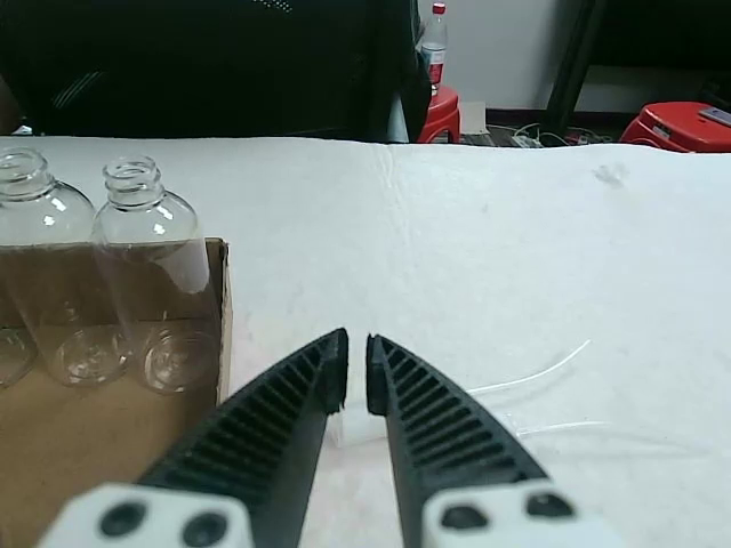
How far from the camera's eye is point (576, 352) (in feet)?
0.96

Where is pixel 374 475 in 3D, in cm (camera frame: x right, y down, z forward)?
(-0.1, 8.8, 22.6)

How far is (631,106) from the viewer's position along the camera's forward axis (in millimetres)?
2079

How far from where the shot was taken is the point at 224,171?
415 mm

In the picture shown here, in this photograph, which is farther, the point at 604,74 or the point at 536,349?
the point at 604,74

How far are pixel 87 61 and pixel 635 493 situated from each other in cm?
59.1

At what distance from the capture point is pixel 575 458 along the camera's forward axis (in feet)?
0.79

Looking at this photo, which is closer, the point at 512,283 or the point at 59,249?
the point at 59,249

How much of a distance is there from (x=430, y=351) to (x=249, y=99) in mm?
405

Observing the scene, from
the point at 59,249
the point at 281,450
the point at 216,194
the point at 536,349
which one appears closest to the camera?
the point at 281,450

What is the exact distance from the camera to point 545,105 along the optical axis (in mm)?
2083

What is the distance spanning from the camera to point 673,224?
1.332 feet

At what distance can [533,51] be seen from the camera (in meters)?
1.94

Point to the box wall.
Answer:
(218, 331)

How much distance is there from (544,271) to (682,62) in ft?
6.57

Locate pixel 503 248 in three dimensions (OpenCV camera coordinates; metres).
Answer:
(0.089, -0.019, 0.364)

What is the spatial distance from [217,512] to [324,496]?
6.25 inches

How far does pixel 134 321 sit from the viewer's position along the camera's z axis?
0.768 ft
